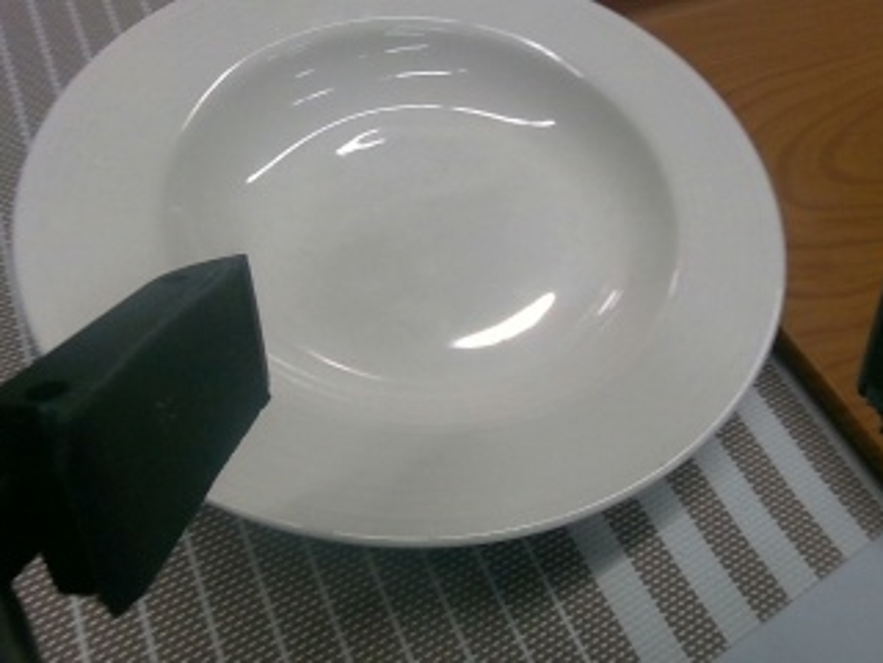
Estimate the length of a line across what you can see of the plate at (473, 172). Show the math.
Physical span ≈ 20.2 cm
Edge pixels: (17, 273), (782, 273)
Apparent span = 782 − 17 = 765 px
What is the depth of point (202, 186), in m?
0.181
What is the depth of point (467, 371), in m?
0.175
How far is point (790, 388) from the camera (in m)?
0.199
